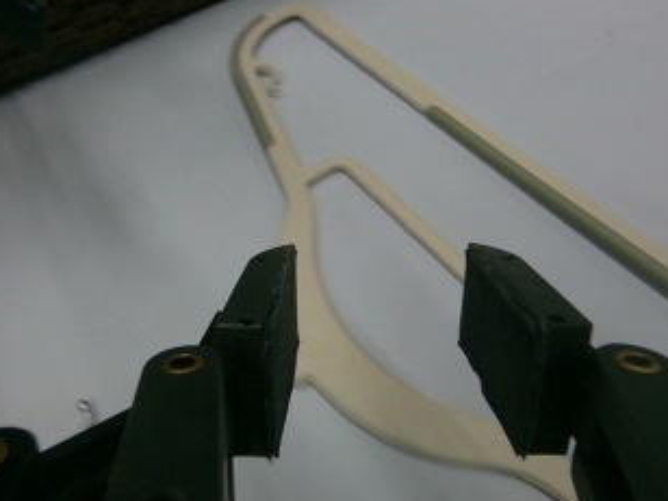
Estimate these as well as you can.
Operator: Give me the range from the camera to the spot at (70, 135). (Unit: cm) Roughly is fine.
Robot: Roughly 25 centimetres.
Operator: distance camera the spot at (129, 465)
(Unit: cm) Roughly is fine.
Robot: Roughly 5 centimetres.
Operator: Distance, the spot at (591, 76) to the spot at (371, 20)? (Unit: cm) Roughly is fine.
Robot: Roughly 13 centimetres.
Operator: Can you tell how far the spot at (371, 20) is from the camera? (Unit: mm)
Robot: Roughly 285 millimetres.
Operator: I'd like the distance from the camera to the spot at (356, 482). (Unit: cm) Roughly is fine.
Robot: Roughly 14 centimetres.
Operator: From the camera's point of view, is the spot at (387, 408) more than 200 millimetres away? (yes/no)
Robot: No.
